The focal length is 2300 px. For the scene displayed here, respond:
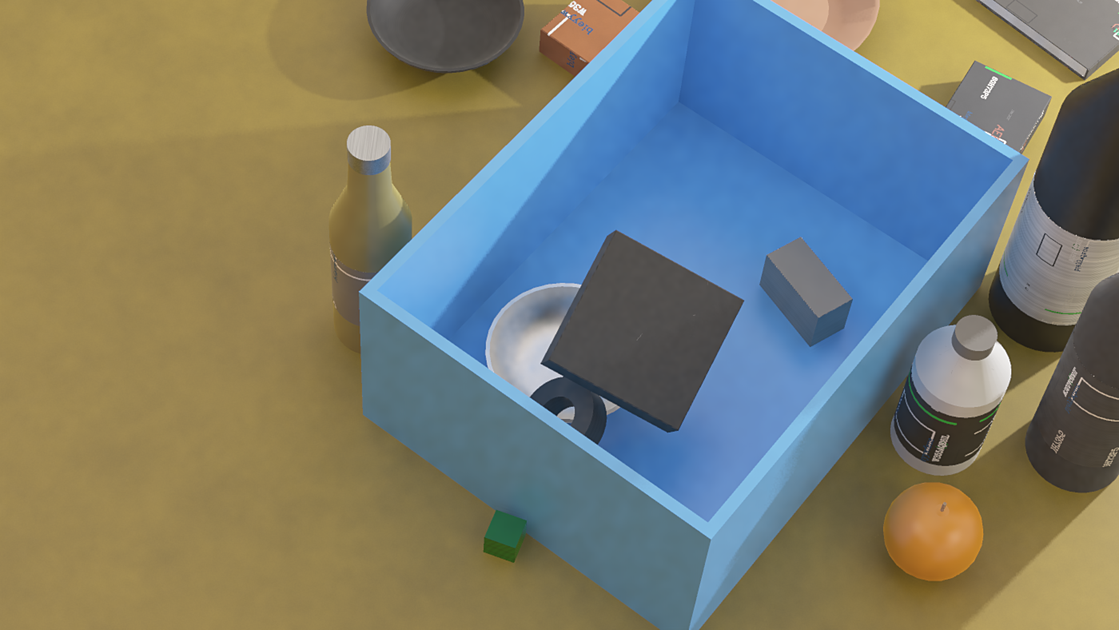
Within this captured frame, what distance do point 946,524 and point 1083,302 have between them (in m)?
0.222

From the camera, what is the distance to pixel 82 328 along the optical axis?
5.759ft

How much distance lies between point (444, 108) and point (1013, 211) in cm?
47.0

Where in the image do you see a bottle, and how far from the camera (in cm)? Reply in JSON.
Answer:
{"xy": [364, 227], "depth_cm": 162.6}

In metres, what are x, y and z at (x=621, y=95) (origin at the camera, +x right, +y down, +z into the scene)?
(0.048, -0.169, 1.776)

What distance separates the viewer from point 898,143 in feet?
5.745

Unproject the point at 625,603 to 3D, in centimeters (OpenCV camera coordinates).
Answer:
(4.7, 20.7, 165.6)

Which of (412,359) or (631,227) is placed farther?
(631,227)

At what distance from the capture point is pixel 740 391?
1755 mm

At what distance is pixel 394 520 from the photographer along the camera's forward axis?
66.27 inches

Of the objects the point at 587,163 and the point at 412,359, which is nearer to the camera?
the point at 412,359

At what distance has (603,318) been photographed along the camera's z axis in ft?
5.352

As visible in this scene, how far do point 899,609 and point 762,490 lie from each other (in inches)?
7.31

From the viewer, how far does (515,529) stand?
1658 mm

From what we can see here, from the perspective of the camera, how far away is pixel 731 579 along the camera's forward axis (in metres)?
1.644

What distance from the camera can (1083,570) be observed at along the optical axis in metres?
1.693

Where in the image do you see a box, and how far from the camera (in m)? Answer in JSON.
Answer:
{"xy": [643, 332], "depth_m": 1.635}

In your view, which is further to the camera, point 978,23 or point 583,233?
point 978,23

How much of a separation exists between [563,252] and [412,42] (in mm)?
240
